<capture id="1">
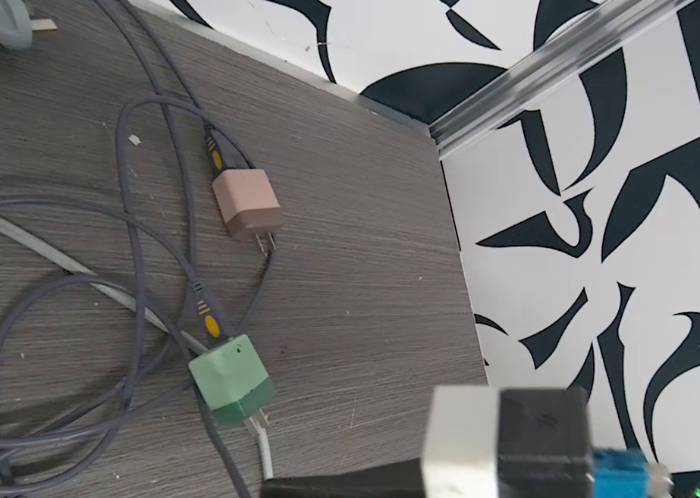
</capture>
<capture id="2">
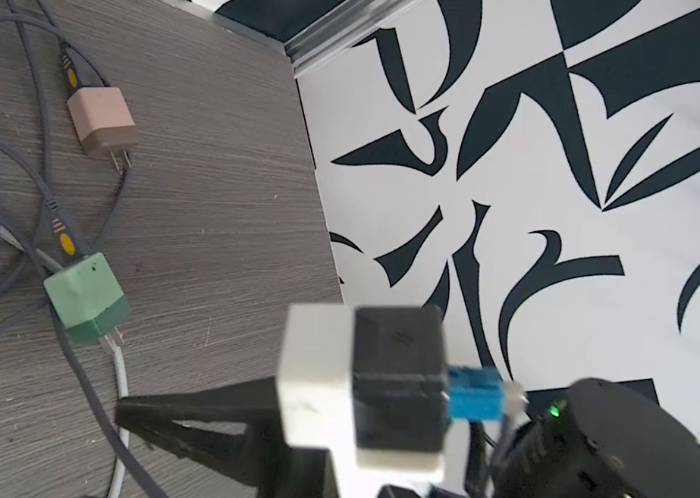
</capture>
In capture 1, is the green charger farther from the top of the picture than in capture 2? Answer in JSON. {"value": "yes"}
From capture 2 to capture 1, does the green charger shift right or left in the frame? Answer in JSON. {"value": "right"}
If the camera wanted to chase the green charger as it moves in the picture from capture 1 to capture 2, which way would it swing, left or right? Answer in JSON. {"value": "left"}
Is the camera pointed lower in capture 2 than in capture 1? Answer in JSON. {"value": "yes"}
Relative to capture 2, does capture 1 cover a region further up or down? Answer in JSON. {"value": "up"}
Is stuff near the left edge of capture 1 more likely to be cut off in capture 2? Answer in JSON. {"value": "yes"}
